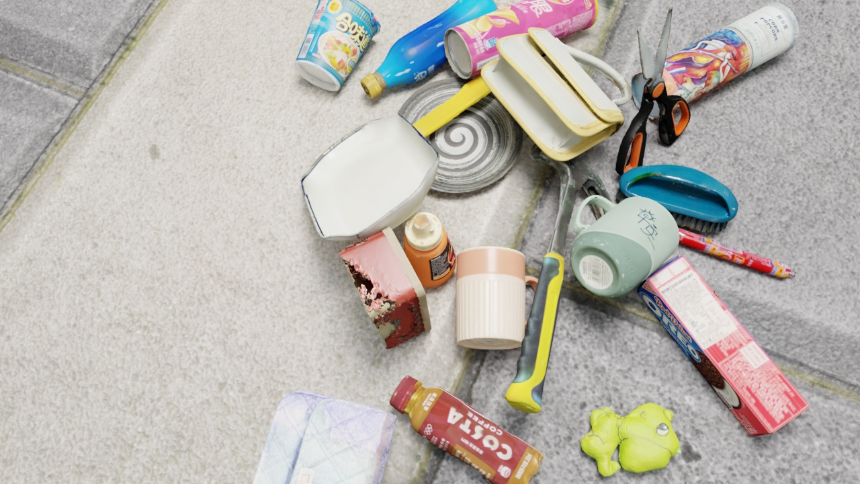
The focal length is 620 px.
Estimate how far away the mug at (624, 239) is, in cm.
69.6
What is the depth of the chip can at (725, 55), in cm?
82.6
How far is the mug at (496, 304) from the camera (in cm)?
73.0
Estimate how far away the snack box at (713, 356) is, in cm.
70.1
